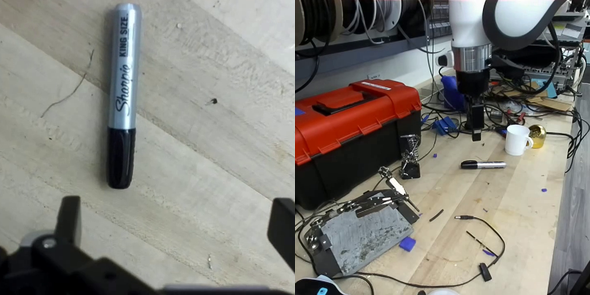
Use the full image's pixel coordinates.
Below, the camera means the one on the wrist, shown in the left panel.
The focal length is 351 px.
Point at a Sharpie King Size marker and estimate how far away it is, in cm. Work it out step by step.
Pixel: (124, 96)
Edges: (110, 95), (135, 96)
Size in pixels = √((135 - 110)² + (96 - 95)²) = 25 px
True size ≈ 1.9 cm
Depth = focal length · true size / size in pixels = 351 · 1.9 / 25 = 26.7 cm
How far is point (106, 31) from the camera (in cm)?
27.0
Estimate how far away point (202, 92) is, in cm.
28.2
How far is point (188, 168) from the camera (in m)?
0.298
